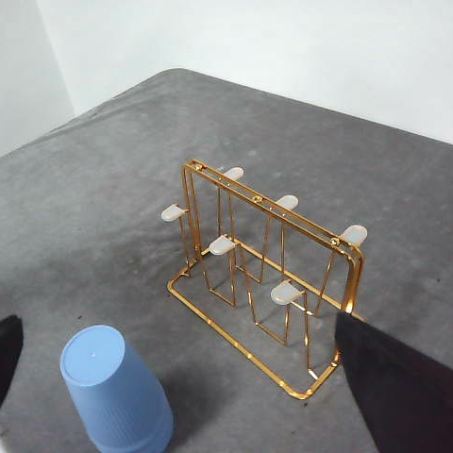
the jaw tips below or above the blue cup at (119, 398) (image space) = above
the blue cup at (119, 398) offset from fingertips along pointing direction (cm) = 17.8
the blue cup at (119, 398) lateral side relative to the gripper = left
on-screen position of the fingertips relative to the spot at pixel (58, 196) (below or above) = below
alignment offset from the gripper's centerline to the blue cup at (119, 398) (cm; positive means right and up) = -5.0, -19.4
